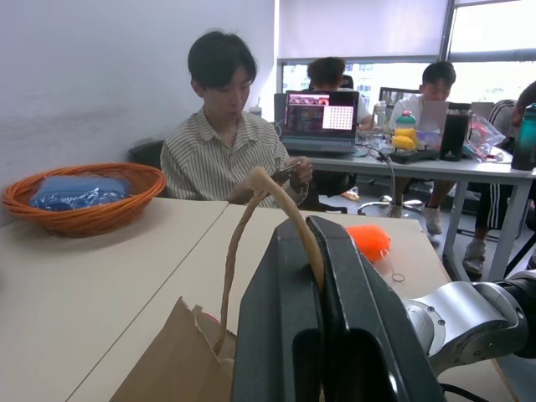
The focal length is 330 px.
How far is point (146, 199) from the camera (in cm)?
66.6
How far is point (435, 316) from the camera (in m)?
0.280
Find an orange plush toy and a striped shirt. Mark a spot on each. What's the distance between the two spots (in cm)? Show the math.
Orange plush toy: at (371, 239), depth ≈ 54.9 cm
Striped shirt: at (203, 169), depth ≈ 93.8 cm
Gap in the image plane ≈ 38.5 cm
Depth gap = 93.8 − 54.9 = 38.9 cm
Total distance = √(gap in the image plane² + depth gap²) = √(38.5² + 38.9²) = 54.7 cm
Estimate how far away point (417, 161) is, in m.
1.232
